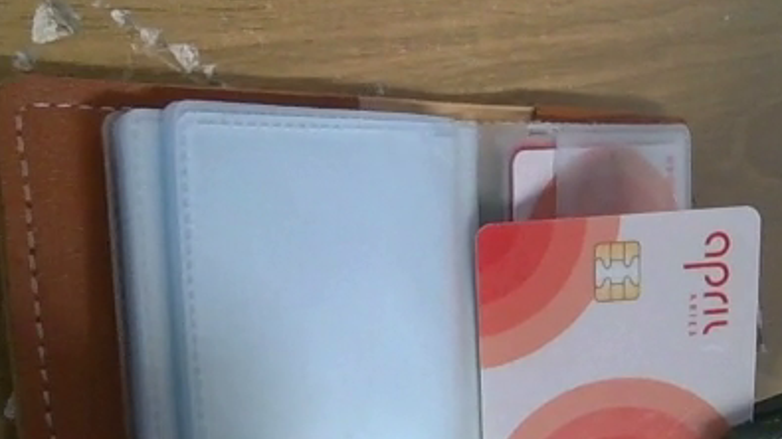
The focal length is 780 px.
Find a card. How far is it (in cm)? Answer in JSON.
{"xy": [618, 319], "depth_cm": 14.7}
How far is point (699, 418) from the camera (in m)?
0.15
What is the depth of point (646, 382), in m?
0.15
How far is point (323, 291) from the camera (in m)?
0.12
